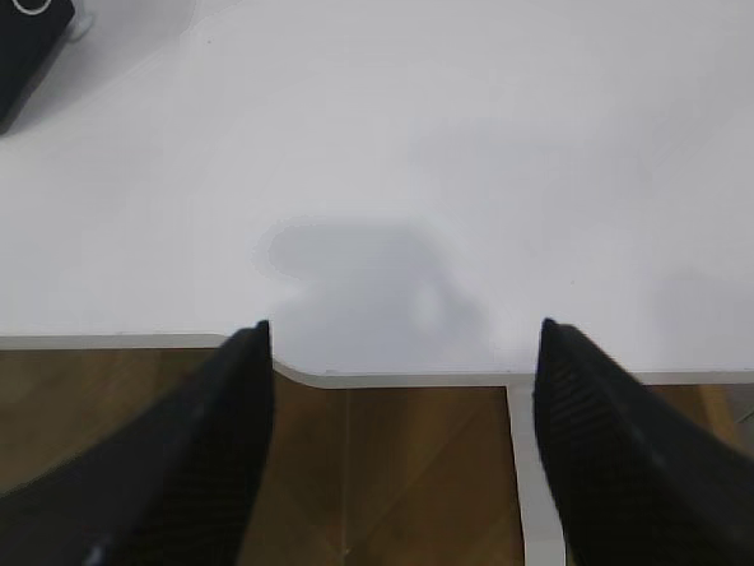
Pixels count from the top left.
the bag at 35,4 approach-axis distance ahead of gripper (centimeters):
34.7
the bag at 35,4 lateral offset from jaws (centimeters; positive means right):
-23.6
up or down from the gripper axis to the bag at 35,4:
up
